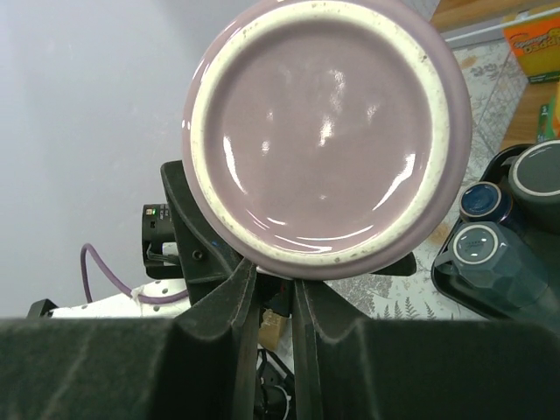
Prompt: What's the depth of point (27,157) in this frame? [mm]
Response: 593 millimeters.

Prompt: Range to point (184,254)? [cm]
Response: 21.3 centimeters.

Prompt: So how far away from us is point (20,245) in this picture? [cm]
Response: 61.4 centimeters.

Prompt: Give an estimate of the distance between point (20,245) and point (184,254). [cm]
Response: 57.5 centimeters.

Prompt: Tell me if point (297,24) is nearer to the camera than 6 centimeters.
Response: Nope.

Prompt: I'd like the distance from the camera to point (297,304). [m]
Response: 0.093 meters.

